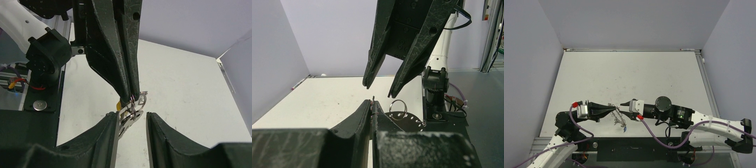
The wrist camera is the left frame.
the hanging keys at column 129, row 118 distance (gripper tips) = 2 centimeters
